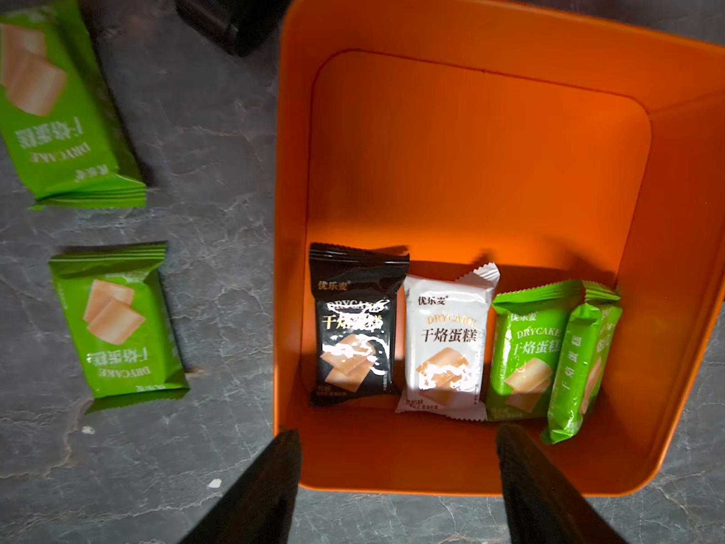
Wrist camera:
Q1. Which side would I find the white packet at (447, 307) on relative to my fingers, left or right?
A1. Right

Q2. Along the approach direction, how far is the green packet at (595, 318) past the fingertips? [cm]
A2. Around 6.3 cm

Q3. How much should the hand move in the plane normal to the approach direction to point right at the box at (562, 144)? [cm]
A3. Right by 8.8 cm, up by 7.0 cm

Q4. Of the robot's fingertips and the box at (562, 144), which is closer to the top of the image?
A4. The box at (562, 144)

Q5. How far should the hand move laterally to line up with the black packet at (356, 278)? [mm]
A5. Left by 23 mm

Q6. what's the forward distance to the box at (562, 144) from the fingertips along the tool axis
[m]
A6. Around 0.115 m

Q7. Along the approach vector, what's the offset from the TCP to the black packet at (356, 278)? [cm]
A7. Around 7.8 cm

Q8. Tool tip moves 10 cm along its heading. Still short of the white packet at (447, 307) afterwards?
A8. No

